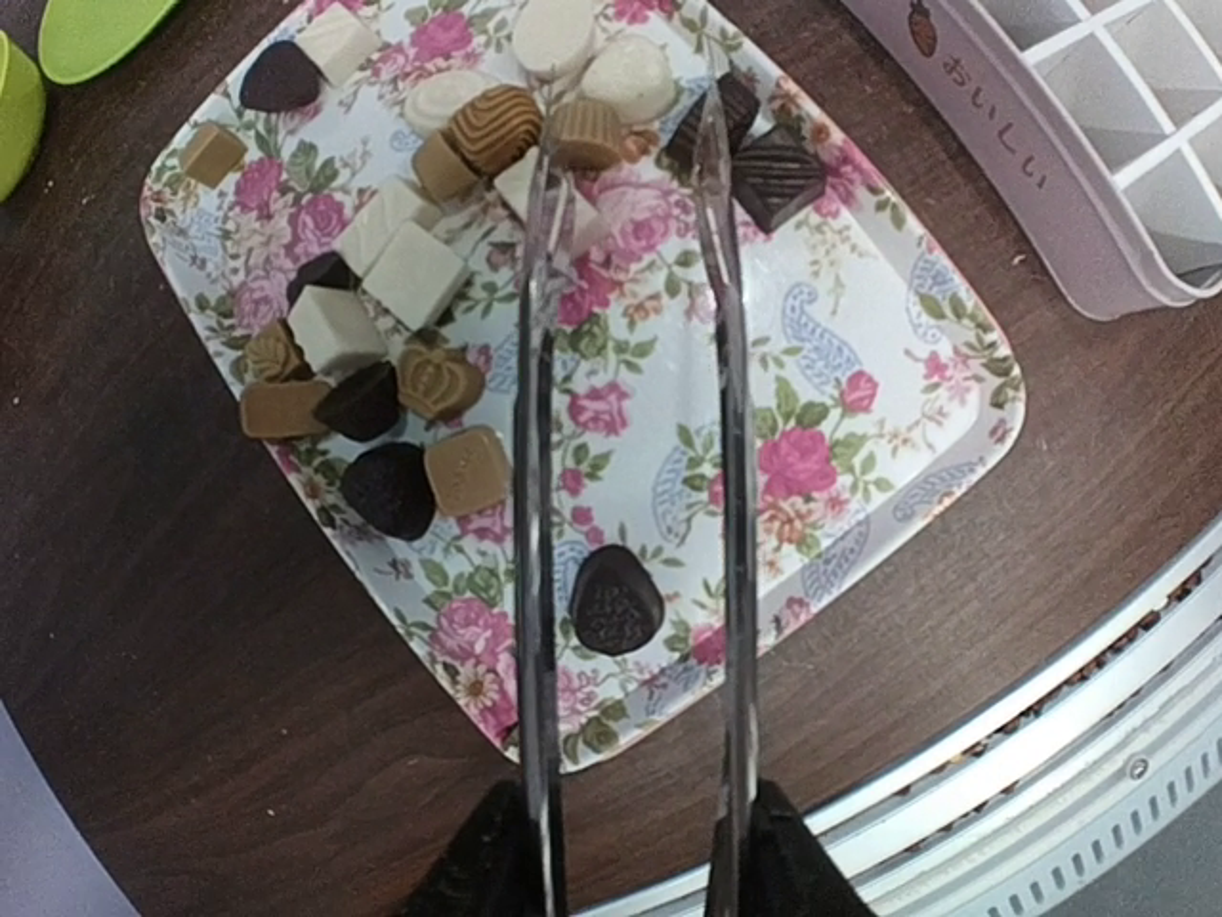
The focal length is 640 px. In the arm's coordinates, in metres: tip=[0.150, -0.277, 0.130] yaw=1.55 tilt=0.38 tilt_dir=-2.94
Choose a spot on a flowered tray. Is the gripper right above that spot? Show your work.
Flowered tray: pixel (888, 383)
Spot straight below the gripper: (663, 626)
Offset right in the image ≈ 0.071 m
Offset up in the image ≈ 0.078 m
Image right, in the arm's axes = (cos(yaw), sin(yaw)) = (cos(1.55), sin(1.55)) = (0.021, 1.000)
Image up, in the arm's axes = (-sin(yaw), cos(yaw)) = (-1.000, 0.021)
Move = offset right * image right + offset up * image up = 0.071 * (0.021, 1.000) + 0.078 * (-1.000, 0.021) = (-0.077, 0.073) m
Goal = tip + move = (0.150, -0.277) + (-0.077, 0.073) = (0.073, -0.204) m
Distance to move = sqrt((-0.077)^2 + 0.073^2) = 0.106 m
Lined up (within 0.02 m)? 0.106 >= 0.02, so no
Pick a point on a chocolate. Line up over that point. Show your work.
Chocolate: pixel (617, 606)
Spot straight below the gripper: (663, 626)
Offset right in the image ≈ -0.014 m
Offset up in the image ≈ 0.008 m
Image right, in the arm's axes = (cos(yaw), sin(yaw)) = (cos(1.55), sin(1.55)) = (0.021, 1.000)
Image up, in the arm's axes = (-sin(yaw), cos(yaw)) = (-1.000, 0.021)
Move = offset right * image right + offset up * image up = -0.014 * (0.021, 1.000) + 0.008 * (-1.000, 0.021) = (-0.008, -0.014) m
Goal = tip + move = (0.150, -0.277) + (-0.008, -0.014) = (0.142, -0.291) m
Distance to move = sqrt((-0.008)^2 + (-0.014)^2) = 0.016 m
Already lined up (within 0.02 m)? 0.016 < 0.02, so yes
